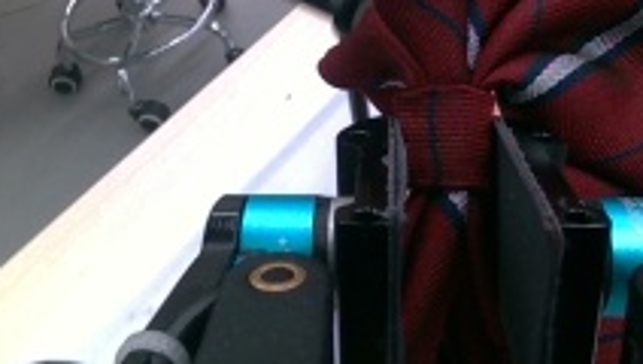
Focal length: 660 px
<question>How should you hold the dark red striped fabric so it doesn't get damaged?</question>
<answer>Gently, without pulling or snagging it</answer>
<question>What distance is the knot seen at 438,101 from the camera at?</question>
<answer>Relative to the camera, the knot seen at 438,101 sits at a depth of 0.091 meters.</answer>
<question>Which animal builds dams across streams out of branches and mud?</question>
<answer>Beavers build dams out of branches and mud.</answer>
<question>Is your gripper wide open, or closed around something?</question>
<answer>Closed around the fabric</answer>
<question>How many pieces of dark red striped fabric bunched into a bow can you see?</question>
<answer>There is one.</answer>
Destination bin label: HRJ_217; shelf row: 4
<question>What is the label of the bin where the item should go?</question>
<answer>HRJ_217</answer>
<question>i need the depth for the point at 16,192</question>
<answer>From the lens, the point at 16,192 is about 1.289 meters away.</answer>
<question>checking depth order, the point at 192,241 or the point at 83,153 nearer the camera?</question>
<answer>Comparing the point at 192,241 with the point at 83,153, the nearer to the camera is the point at 192,241.</answer>
